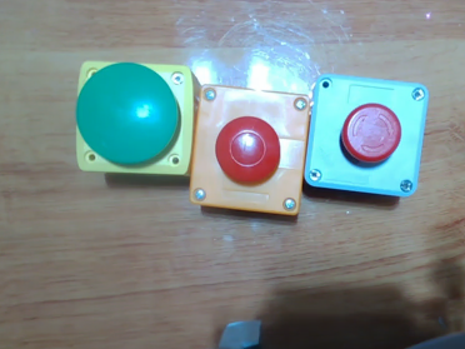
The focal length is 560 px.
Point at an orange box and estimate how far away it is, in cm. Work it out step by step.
Position in the image: (251, 130)
Edge pixels: (242, 208), (256, 90)
Span in pixels = √((256 - 242)² + (208 - 90)²) = 119 px
Actual span ≈ 7.7 cm
Distance from the camera = focal length · actual span / span in pixels = 560 · 7.7 / 119 = 36.2 cm
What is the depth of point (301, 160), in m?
0.362
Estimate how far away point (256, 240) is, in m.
0.430
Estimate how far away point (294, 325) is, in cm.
43.1
